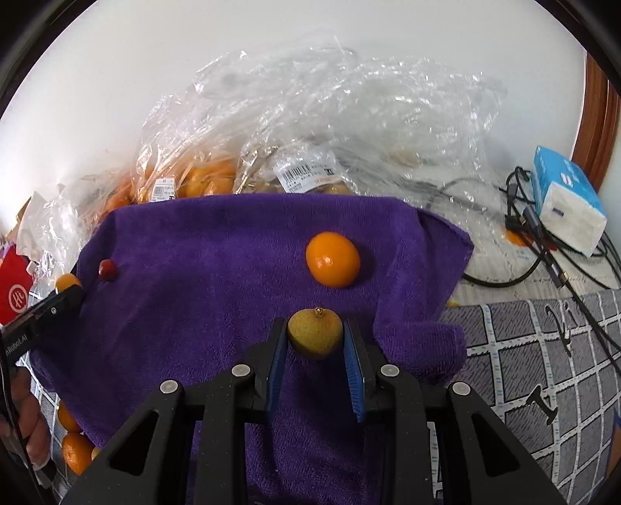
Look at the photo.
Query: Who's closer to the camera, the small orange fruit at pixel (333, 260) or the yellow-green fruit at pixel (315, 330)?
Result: yellow-green fruit
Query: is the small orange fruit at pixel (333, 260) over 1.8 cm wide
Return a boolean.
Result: true
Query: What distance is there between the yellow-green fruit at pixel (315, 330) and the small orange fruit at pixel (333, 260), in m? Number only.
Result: 0.046
